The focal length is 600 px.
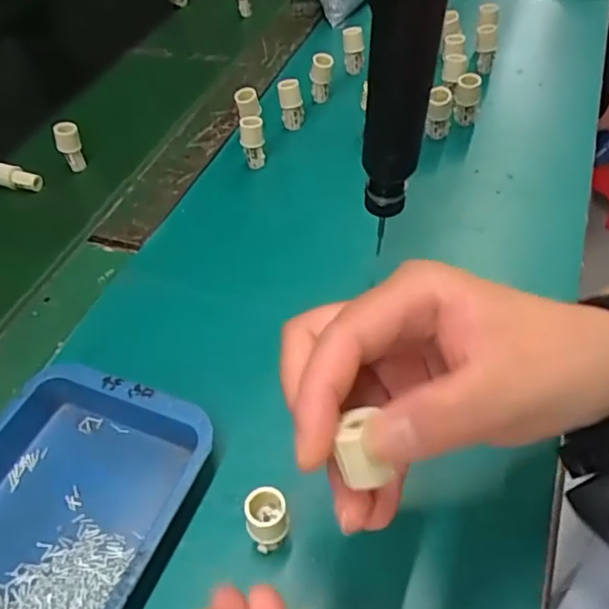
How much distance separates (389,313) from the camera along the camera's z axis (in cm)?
20.0

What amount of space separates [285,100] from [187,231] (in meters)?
0.152

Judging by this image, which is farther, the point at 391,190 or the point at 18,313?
the point at 18,313

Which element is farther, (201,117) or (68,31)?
(68,31)

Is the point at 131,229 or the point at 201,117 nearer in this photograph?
the point at 131,229

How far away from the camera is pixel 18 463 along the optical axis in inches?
13.06

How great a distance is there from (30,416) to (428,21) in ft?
0.964

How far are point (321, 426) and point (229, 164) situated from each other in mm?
370

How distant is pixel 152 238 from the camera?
451 millimetres

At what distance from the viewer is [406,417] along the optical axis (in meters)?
0.174

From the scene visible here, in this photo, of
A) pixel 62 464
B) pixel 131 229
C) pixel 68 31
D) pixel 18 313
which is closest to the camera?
pixel 62 464

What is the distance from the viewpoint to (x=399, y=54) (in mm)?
285

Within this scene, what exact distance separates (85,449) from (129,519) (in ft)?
0.173

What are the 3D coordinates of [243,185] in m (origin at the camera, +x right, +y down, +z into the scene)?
(-0.051, -0.099, 0.498)

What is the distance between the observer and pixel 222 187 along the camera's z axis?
1.610 ft

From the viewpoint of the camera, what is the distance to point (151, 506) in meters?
0.311

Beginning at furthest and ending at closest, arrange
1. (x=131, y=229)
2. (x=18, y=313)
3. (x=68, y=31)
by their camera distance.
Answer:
(x=68, y=31) → (x=131, y=229) → (x=18, y=313)

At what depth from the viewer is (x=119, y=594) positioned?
10.46 inches

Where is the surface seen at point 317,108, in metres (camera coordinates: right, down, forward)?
(0.012, -0.184, 0.560)

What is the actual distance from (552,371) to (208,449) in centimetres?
18.4

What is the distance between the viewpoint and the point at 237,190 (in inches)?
19.45

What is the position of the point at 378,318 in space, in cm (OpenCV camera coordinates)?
(2.5, 0.5, 20.0)

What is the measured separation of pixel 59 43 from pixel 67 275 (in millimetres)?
605
